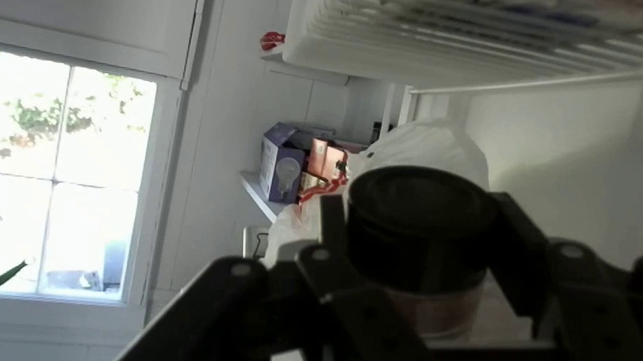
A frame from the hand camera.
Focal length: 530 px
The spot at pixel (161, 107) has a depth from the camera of 141.9 centimetres.
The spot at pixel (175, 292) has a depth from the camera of 153.4 centimetres.
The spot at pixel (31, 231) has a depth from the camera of 144.0 centimetres.
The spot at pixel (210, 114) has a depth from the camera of 145.5 centimetres.
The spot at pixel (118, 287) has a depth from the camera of 152.4 centimetres.
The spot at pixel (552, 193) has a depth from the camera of 23.1 centimetres.
